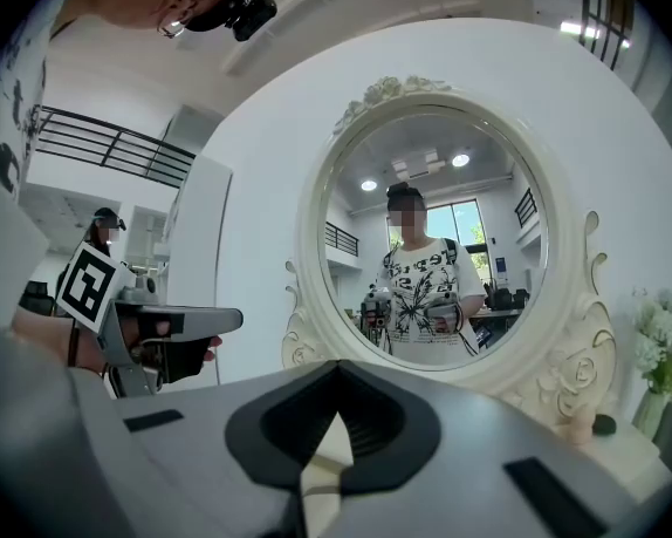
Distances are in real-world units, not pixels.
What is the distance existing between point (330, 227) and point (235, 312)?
12.47 inches

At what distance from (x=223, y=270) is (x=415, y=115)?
39.73 inches

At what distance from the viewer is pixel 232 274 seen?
758mm

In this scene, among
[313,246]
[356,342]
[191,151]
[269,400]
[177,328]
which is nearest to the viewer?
[269,400]

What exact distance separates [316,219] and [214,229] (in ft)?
2.78

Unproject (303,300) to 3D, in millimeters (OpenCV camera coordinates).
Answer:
(-72, 71, 387)

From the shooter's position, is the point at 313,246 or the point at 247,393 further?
the point at 313,246

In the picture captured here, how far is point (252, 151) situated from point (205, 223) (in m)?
0.50

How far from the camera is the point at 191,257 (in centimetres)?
80.1

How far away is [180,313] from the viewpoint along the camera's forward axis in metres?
0.13

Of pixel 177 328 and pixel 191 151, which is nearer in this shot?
pixel 177 328

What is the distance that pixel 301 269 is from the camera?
15.73 inches

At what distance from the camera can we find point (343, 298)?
38.7 cm

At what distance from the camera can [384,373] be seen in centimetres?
8.2

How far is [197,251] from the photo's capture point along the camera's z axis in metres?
0.83

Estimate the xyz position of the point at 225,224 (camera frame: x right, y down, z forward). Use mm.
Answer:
(-641, -259, 914)

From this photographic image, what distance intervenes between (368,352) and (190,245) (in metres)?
1.02

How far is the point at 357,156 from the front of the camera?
1.362 feet

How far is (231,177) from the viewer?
1.01 metres

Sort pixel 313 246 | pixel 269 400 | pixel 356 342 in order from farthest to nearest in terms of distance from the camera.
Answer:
pixel 313 246 > pixel 356 342 > pixel 269 400

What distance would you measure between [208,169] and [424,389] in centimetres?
136.1

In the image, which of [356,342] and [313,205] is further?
[313,205]

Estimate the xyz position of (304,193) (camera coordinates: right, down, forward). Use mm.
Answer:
(-79, -192, 429)
